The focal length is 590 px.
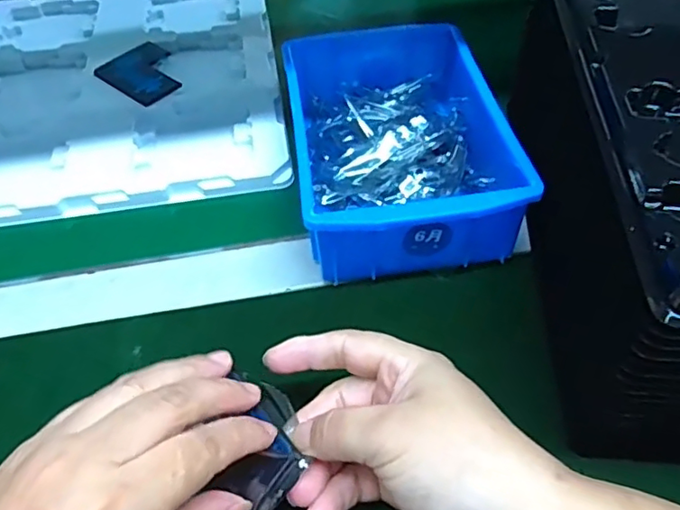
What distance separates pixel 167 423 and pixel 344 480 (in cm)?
8.6

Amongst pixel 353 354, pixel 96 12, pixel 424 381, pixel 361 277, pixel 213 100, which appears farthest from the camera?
pixel 96 12

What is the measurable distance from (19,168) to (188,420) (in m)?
0.331

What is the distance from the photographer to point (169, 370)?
24.0cm

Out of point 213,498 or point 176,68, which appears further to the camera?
point 176,68

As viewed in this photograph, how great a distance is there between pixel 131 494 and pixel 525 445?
13.5 centimetres

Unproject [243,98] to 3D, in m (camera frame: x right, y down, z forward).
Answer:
(-0.080, -0.131, 0.494)

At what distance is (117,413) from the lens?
208mm

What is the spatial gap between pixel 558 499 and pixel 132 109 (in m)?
0.421

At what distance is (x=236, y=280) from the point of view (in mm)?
374

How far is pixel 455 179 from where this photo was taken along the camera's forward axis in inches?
15.53

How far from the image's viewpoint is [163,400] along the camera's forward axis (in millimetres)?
214

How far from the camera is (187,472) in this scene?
19.9 cm

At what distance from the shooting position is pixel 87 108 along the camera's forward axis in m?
0.486

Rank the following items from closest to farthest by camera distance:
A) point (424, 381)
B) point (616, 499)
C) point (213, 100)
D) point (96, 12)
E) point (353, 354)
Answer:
point (616, 499) < point (424, 381) < point (353, 354) < point (213, 100) < point (96, 12)

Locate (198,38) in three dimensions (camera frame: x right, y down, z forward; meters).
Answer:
(-0.133, -0.204, 0.555)

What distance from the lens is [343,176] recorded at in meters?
0.392

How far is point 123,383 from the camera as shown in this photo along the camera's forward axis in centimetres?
22.8

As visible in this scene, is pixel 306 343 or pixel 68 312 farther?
pixel 68 312

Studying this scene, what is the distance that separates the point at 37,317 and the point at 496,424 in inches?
11.20

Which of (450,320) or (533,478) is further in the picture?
(450,320)

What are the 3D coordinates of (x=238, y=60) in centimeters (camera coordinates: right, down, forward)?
(-8.9, -17.1, 51.8)

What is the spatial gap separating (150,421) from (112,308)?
17.3 cm
